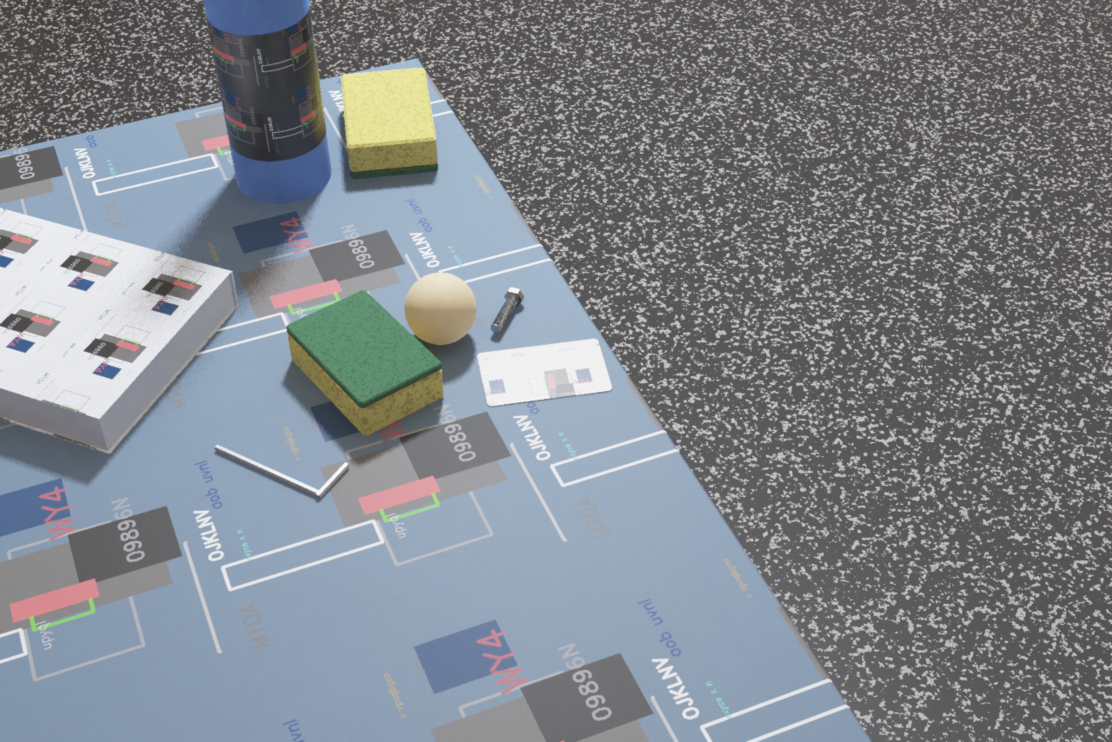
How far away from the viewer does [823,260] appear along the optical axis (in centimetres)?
217.8

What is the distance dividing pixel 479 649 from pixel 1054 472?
1.171 meters

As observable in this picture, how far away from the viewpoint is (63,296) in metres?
1.085

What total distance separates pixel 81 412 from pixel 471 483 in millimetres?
256

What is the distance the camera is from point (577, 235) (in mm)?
2226

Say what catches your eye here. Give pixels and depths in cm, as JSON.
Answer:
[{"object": "hex key", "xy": [282, 476], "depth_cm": 99.6}, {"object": "card", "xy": [543, 372], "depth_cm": 107.0}]

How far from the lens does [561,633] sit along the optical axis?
2.973 ft

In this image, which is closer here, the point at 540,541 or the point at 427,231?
the point at 540,541

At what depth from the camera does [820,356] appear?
2031 mm

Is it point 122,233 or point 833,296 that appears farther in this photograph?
point 833,296

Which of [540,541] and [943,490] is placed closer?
[540,541]

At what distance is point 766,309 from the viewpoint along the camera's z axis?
2101mm

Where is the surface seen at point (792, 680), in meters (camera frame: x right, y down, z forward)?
(0.134, 0.176, 0.880)

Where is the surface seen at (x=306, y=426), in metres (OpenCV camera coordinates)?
(-0.167, 0.037, 1.035)

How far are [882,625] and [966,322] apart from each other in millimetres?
540

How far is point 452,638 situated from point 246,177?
46.9 cm

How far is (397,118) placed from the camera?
4.086ft

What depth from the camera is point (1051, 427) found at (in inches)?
75.98
